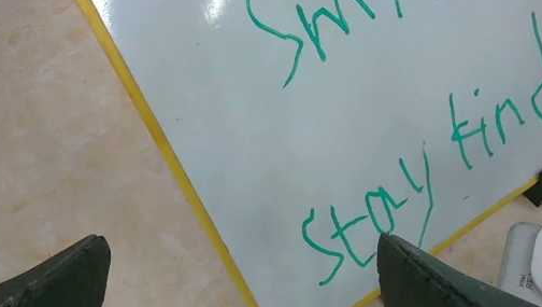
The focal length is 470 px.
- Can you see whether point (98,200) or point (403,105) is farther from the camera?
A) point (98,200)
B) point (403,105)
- A
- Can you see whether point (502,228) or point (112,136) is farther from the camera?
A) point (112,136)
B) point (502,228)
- A
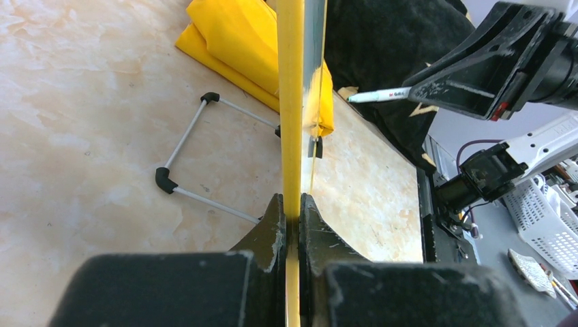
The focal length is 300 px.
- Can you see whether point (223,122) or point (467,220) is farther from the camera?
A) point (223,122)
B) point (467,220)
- B
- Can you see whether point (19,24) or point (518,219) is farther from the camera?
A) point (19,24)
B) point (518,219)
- B
